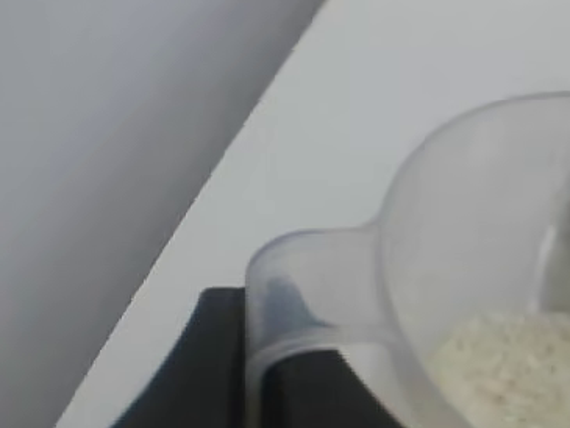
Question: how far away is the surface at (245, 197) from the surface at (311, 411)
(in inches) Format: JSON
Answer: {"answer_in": 13.0}

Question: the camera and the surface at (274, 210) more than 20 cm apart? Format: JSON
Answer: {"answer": true}

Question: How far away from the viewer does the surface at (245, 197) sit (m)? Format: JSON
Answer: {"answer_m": 0.413}

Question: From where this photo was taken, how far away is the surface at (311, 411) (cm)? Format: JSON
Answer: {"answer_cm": 8.6}

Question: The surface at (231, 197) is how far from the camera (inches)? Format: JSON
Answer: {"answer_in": 16.6}

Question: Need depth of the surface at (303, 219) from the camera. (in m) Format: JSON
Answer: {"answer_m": 0.381}

